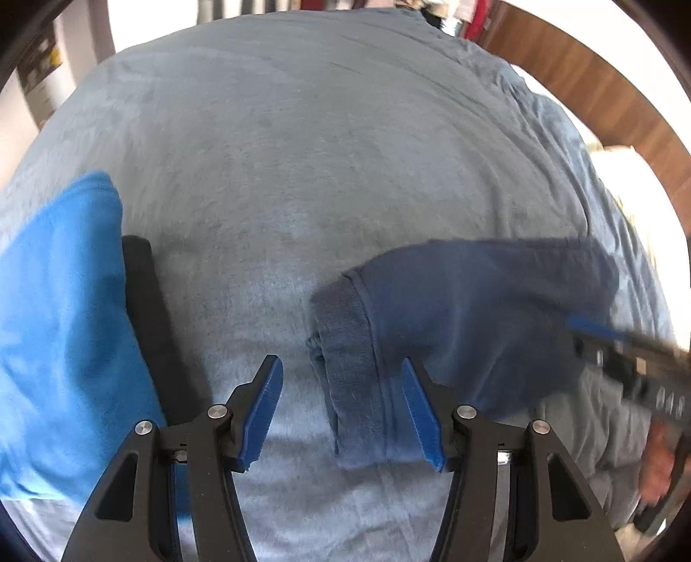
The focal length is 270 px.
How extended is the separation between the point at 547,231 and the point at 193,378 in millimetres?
448

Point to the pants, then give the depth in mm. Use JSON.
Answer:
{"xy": [467, 311], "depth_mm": 192}

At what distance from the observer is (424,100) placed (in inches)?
14.12

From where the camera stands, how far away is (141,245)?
6.58 inches

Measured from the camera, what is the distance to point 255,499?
141 mm

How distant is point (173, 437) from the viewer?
0.063 meters

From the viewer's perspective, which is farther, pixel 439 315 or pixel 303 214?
pixel 303 214

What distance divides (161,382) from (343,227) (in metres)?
0.186

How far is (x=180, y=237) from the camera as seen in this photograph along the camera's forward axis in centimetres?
20.0

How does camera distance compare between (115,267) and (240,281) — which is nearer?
(115,267)

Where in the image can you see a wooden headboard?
(605, 100)

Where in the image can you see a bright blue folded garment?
(61, 329)

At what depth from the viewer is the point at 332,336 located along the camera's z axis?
0.164m

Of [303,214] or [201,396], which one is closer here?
[201,396]

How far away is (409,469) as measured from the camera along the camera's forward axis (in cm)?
16.1

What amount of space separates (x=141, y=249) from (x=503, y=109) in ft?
2.357

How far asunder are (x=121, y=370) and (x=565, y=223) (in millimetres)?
543

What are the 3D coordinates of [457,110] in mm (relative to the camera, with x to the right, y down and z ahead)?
(210, -337, 368)

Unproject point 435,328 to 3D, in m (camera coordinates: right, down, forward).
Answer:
(0.067, 0.025, 0.181)

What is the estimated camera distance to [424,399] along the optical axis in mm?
88
